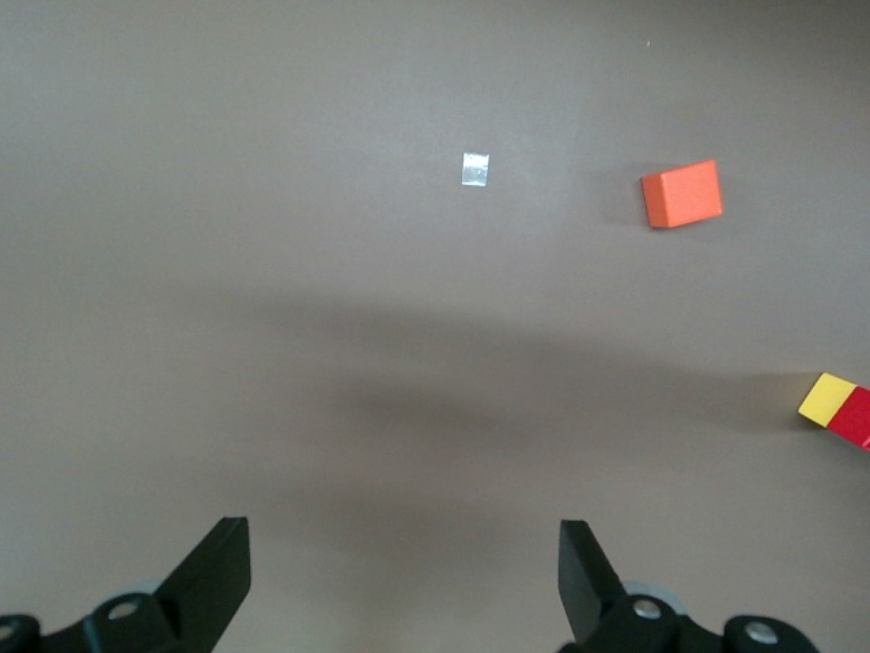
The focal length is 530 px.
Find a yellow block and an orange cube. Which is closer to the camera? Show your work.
Yellow block: at (832, 391), depth ≈ 52.3 cm
Orange cube: at (681, 196), depth ≈ 47.0 cm
Depths: 47.0 < 52.3
Closer to the camera: orange cube
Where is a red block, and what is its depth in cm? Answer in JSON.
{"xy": [850, 422], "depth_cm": 48.7}
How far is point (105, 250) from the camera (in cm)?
53.3
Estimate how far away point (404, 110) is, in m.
0.50
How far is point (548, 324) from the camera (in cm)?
54.2
